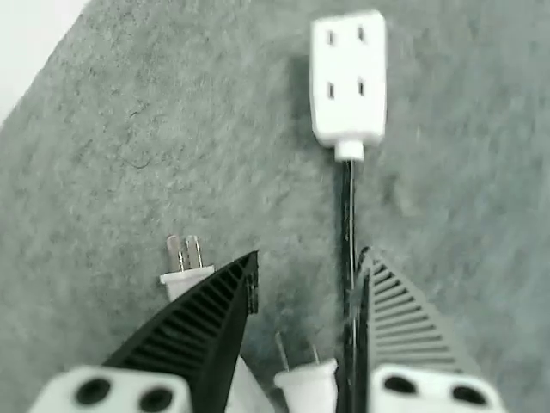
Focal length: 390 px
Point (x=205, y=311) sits 10.0 cm from the camera.
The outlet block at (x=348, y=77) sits 15.7 cm from the camera.
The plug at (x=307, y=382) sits 14.5 cm from the camera.
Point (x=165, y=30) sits 20.4 cm from the camera.
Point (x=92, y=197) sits 20.4 cm from the camera.
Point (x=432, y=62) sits 16.0 cm from the camera.
